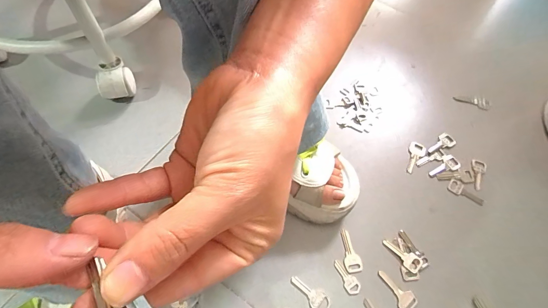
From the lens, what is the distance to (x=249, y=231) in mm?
130

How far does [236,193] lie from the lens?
0.371 feet

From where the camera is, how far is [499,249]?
0.39m

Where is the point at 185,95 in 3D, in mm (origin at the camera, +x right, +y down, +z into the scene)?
(-138, -92, 480)

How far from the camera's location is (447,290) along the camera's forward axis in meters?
0.37

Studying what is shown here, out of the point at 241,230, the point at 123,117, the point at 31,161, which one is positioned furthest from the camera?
the point at 123,117

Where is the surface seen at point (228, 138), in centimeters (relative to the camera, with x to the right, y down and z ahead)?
(-1.7, -0.6, 11.7)

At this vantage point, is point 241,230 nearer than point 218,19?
Yes

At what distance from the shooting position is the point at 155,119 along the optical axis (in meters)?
0.46

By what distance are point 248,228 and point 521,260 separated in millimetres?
420

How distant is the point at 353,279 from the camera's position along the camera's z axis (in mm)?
370

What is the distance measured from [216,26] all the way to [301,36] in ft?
0.36

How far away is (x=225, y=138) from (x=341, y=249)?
1.033ft

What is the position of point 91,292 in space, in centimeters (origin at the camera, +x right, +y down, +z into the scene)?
(-6.2, 4.7, 10.4)

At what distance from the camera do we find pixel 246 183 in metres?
0.12

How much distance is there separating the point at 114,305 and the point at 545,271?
488 millimetres

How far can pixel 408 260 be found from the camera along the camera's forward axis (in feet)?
1.25

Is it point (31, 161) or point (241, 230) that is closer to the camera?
point (241, 230)

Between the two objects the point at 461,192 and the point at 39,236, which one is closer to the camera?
the point at 39,236

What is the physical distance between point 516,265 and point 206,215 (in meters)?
0.44

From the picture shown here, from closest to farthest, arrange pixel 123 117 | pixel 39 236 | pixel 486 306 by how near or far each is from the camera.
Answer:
pixel 39 236, pixel 486 306, pixel 123 117

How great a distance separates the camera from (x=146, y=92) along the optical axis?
49.3 centimetres

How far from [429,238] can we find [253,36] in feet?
1.20
